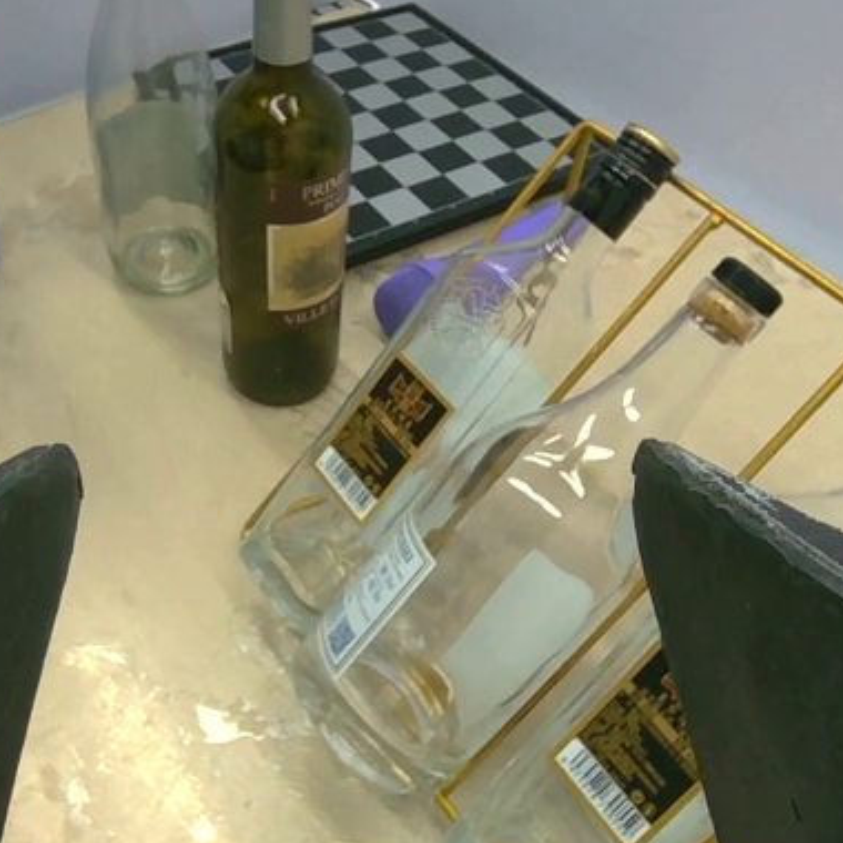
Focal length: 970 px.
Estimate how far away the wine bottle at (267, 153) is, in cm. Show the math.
True size ~ 6.8 cm
Endpoints: (216, 153), (349, 153)
Size in pixels = 349 - 216 = 133 px
Depth = focal length * true size / size in pixels = 970 * 6.8 / 133 = 49.6 cm
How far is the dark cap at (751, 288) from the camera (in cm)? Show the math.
True size ~ 2.7 cm
Endpoints: (720, 264), (776, 307)
Size in pixels = sqrt((776 - 720)**2 + (307 - 264)**2) = 71 px
Depth = focal length * true size / size in pixels = 970 * 2.7 / 71 = 36.9 cm
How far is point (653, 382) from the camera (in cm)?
38.4
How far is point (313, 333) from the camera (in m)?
0.56
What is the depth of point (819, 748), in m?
0.09
